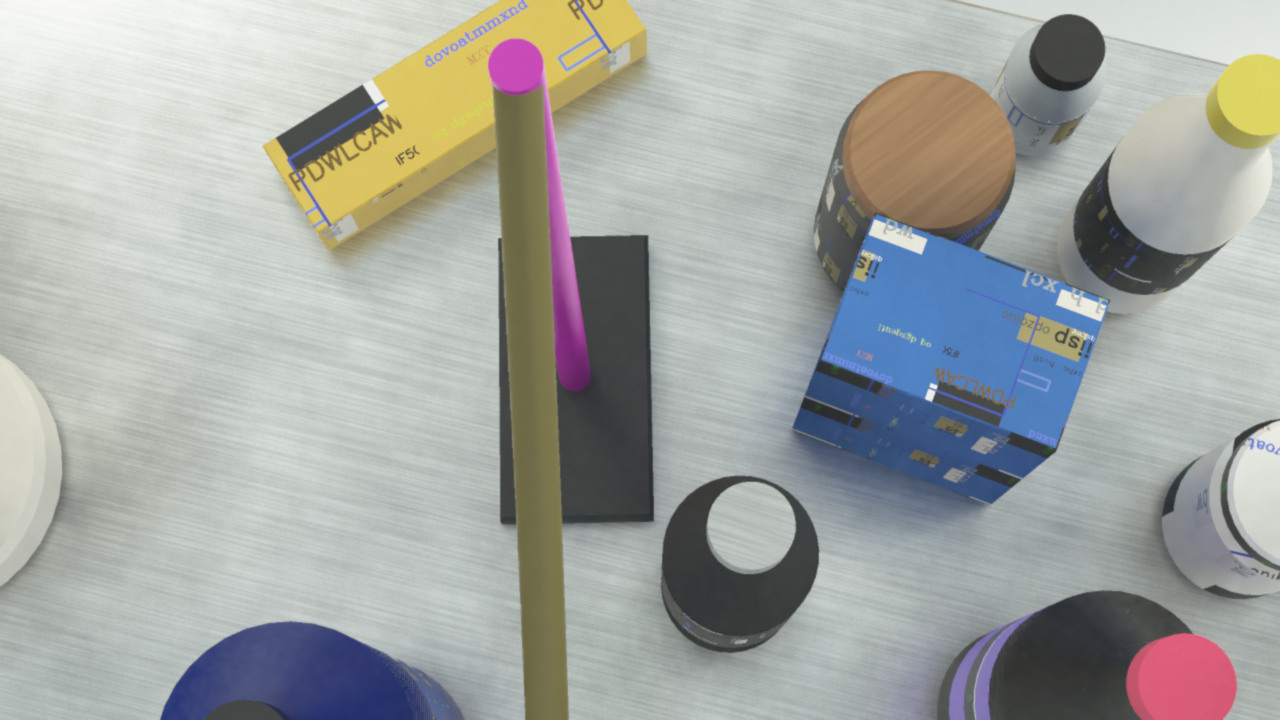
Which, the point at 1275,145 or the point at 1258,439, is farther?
the point at 1275,145

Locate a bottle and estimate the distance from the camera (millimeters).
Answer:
[737,562], 749 millimeters

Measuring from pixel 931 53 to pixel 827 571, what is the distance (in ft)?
0.807

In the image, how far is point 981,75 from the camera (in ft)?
3.352

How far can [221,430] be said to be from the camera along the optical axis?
99.2cm

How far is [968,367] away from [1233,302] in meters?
0.229

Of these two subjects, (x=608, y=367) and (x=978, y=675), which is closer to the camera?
(x=978, y=675)

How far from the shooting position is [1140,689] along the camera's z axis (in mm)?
671

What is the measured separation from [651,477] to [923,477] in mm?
121

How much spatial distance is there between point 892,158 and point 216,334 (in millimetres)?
326

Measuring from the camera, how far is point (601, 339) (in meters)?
0.984

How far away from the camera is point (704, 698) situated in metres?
0.969

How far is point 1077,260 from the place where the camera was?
0.972 meters

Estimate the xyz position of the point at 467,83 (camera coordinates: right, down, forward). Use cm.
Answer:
(-7.7, -12.4, 98.6)

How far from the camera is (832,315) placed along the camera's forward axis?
100.1cm

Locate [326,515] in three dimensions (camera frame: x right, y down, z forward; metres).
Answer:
(-0.140, 0.069, 0.985)

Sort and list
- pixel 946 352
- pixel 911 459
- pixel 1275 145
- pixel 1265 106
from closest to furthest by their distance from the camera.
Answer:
1. pixel 1265 106
2. pixel 946 352
3. pixel 911 459
4. pixel 1275 145

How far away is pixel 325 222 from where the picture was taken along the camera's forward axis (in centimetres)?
97.5
